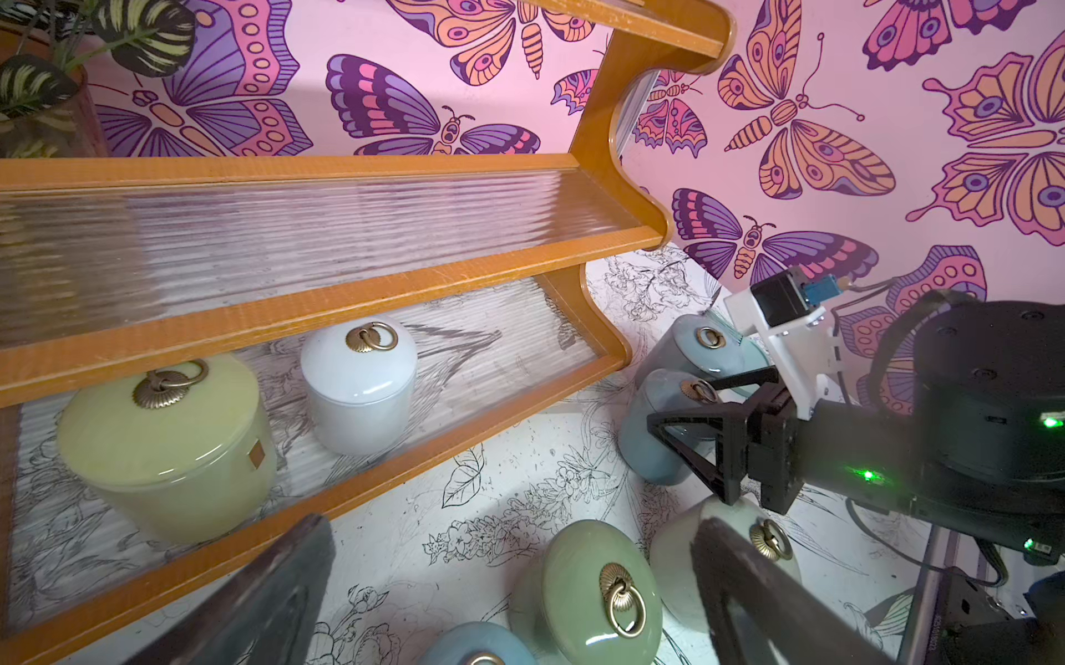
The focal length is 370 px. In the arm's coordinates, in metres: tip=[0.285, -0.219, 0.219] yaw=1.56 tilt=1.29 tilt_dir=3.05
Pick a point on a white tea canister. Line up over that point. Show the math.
White tea canister: pixel (359, 385)
Where the gripper would land: (440, 635)
Offset right in the picture ≈ -0.071 m
Offset up in the picture ≈ 0.113 m
Picture right, in the arm's axes = (cos(yaw), sin(yaw)) = (cos(1.56), sin(1.56)) = (0.011, 1.000)
Picture up, in the arm's axes = (-sin(yaw), cos(yaw)) = (-1.000, 0.011)
Move = offset right * picture right + offset up * picture up = -0.071 * (0.011, 1.000) + 0.113 * (-1.000, 0.011) = (-0.114, -0.070) m
New position = tip + move = (0.285, -0.219) + (-0.114, -0.070) = (0.171, -0.289) m
Distance to move = sqrt((-0.114)^2 + (-0.070)^2) = 0.134 m
Lined up to begin with (within 0.02 m)? 0.134 >= 0.02, so no
